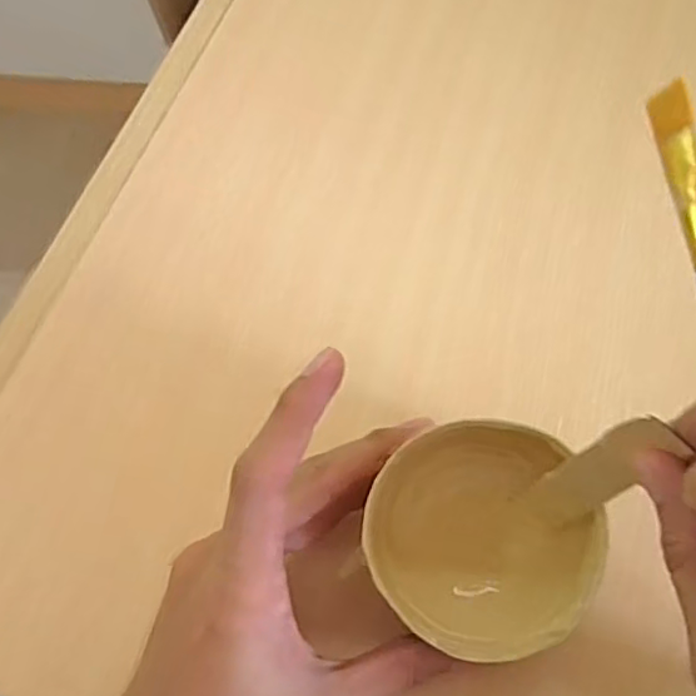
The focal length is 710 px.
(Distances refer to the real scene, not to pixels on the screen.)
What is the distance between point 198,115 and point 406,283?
166 millimetres

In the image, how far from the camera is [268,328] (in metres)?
0.36

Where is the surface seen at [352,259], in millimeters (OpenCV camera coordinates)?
(4, -44, 371)

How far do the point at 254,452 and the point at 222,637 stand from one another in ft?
0.19

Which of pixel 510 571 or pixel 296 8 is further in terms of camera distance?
pixel 296 8

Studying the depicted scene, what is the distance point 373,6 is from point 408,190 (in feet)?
0.48

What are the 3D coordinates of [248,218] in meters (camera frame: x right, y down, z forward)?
(-0.051, -0.067, 0.391)

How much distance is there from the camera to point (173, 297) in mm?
373

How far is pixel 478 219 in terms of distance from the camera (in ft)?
1.23

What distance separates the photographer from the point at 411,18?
17.63 inches

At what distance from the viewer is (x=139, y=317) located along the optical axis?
0.37 metres

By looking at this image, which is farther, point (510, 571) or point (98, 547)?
point (98, 547)

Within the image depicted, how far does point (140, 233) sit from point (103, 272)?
2.9cm

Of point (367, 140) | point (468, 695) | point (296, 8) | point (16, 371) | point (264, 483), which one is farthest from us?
point (296, 8)

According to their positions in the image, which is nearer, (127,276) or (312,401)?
(312,401)

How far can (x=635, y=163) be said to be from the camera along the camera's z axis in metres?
0.37

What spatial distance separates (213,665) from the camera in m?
0.22

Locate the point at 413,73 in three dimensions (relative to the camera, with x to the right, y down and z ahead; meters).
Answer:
(0.040, -0.158, 0.424)

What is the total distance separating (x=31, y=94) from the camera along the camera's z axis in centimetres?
116.6

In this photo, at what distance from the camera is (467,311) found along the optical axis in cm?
34.8

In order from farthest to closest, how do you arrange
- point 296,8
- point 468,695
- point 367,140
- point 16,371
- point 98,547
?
1. point 296,8
2. point 367,140
3. point 16,371
4. point 98,547
5. point 468,695

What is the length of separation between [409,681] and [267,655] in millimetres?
59

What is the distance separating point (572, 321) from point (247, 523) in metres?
0.20
